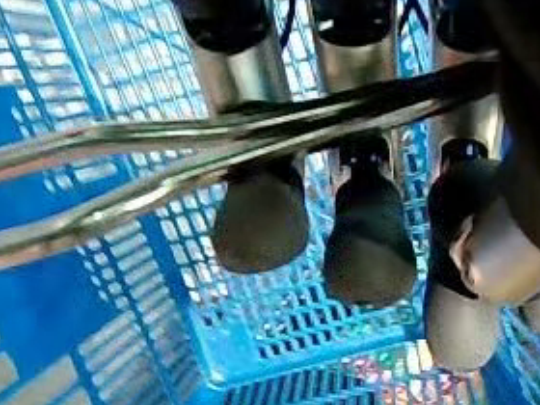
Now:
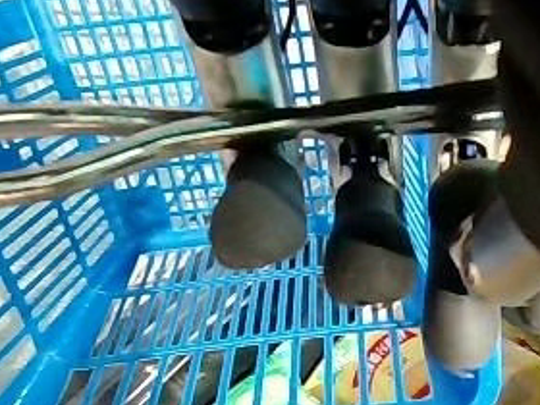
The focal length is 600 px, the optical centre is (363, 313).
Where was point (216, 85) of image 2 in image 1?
on the gripper
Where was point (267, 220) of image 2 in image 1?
moved
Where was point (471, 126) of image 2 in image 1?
on the gripper
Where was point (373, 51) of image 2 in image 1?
on the gripper
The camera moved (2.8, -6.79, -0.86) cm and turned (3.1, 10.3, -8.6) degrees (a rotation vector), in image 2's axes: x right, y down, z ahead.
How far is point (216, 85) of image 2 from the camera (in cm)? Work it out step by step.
Match in image 1: it moves with the camera, so can't triangulate
Depth by eye ~ 11.5 cm
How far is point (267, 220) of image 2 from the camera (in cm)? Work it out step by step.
Match in image 1: it moved, so can't triangulate
Depth by eye ~ 11.5 cm
